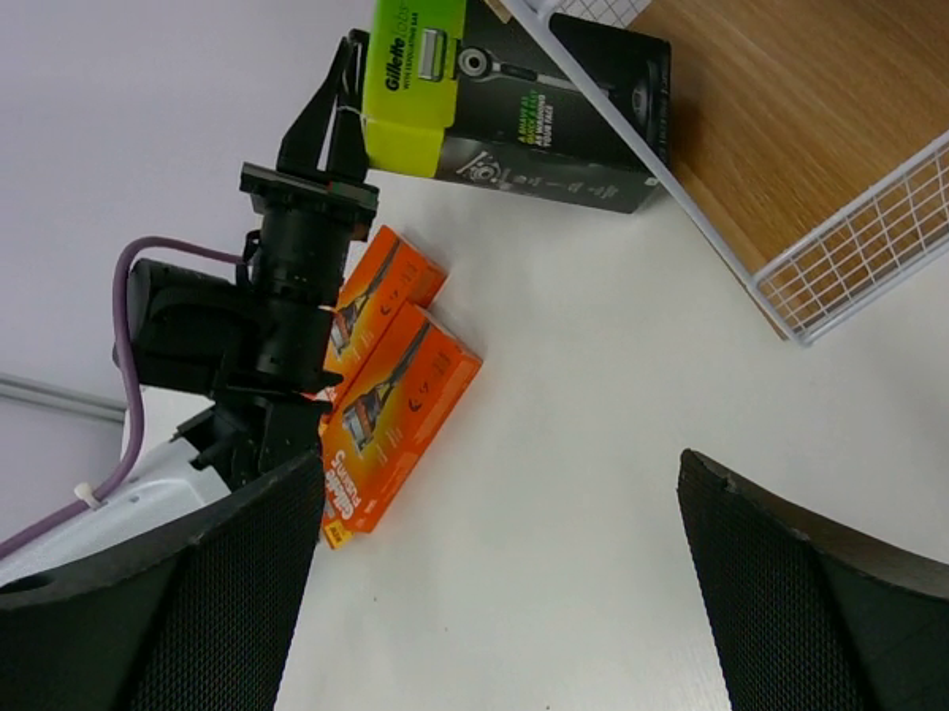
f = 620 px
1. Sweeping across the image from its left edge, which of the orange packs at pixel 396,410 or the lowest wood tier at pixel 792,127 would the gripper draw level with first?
the orange packs
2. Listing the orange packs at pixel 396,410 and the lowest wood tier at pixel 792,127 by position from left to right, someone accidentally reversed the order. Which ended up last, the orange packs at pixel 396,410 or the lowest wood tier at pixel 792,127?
the orange packs
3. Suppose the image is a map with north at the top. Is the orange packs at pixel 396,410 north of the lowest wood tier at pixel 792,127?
no
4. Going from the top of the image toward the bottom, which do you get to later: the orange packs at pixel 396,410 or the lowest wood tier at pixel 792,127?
the orange packs
